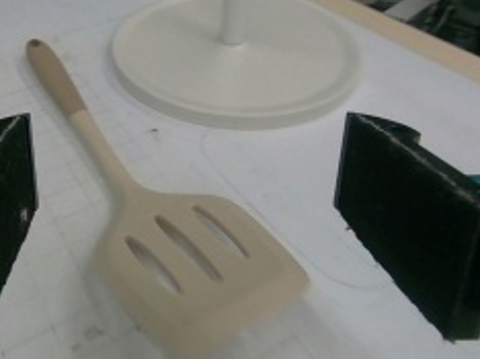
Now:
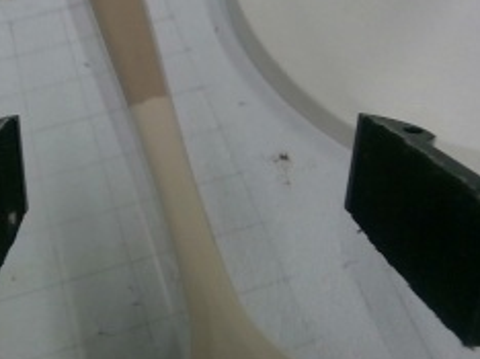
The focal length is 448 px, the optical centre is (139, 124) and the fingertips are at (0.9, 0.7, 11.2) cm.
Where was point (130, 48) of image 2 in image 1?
[65, 93]
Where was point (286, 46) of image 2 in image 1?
[147, 83]
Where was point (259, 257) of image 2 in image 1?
[147, 170]
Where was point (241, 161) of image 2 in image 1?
[132, 135]
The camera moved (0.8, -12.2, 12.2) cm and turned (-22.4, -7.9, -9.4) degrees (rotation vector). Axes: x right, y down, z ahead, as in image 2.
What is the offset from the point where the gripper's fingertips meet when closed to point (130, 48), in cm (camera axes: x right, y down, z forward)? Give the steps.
In image 1: (65, 93)
Lens distortion: small
Corrected for the turn = (65, 93) rotated by (22.4, 7.9, 9.4) degrees = (145, -104)
Disparity in y = -104 - 48 = -152 px
Pixels from centre = -104 - 124 = -228 px
Depth = (focal length * move down - pixels from centre * move ahead) / disparity = (448 * (-12.2) - (-228) * 12.2) / (-152) = (-5465.6 - (-2781.6)) / (-152) = -2684 / (-152) = 17.7 cm
Right of the camera = (x - centre x) * depth / focal length = (130 - 139) * 17.7 / 448 = -0.4 cm
Down from the camera = (y - centre y) * depth / focal length = (48 - 124) * 17.7 / 448 = -3.0 cm
From the fingertips = (right, down, depth) - fingertips = (-0.4, -3.0, 17.7) - (0.9, 0.7, 11.2) = (-1.3, -3.7, 6.5) cm
Between the fingers? no
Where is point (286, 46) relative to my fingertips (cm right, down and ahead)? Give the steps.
In image 1: (147, 83)
Lens distortion: small
Corrected for the turn = (147, 83) rotated by (22.4, 7.9, 9.4) degrees = (238, -104)
Disparity in y = -104 - 46 = -150 px
Pixels from centre = -104 - 124 = -228 px
Depth = (focal length * move down - pixels from centre * move ahead) / disparity = (448 * (-12.2) - (-228) * 12.2) / (-150) = (-5465.6 - (-2781.6)) / (-150) = -2684 / (-150) = 17.9 cm
Right of the camera = (x - centre x) * depth / focal length = (286 - 139) * 17.9 / 448 = 5.9 cm
Down from the camera = (y - centre y) * depth / focal length = (46 - 124) * 17.9 / 448 = -3.1 cm
From the fingertips = (right, down, depth) - fingertips = (5.9, -3.1, 17.9) - (0.9, 0.7, 11.2) = (5.0, -3.8, 6.7) cm
Between the fingers? no
